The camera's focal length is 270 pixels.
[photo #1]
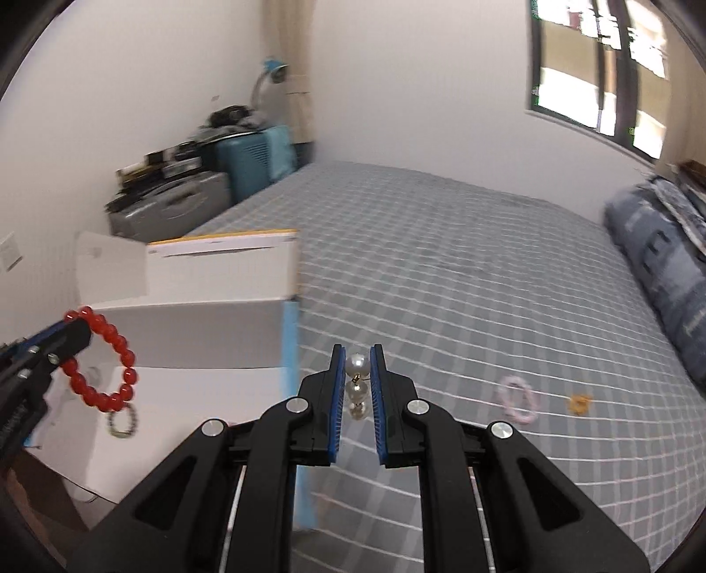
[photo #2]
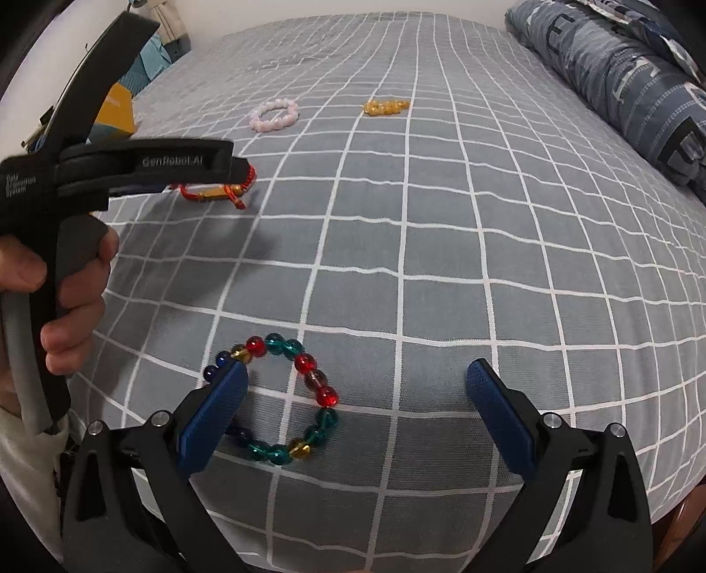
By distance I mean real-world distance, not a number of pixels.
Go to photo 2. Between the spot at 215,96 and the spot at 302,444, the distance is fifty-six centimetres.
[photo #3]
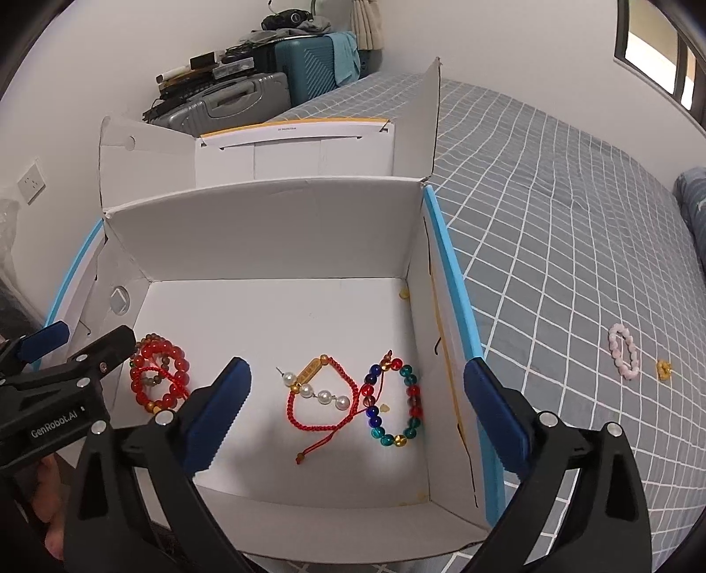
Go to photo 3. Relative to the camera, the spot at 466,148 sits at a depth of fifty-five centimetres.
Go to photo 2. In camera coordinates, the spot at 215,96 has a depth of thirty-six centimetres.
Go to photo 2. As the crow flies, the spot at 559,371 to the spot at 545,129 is thirty centimetres.
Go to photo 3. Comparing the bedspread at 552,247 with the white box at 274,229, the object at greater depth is the bedspread.
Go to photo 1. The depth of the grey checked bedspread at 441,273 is fifty-nine centimetres.
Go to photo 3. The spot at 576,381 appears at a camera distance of twenty-one centimetres.
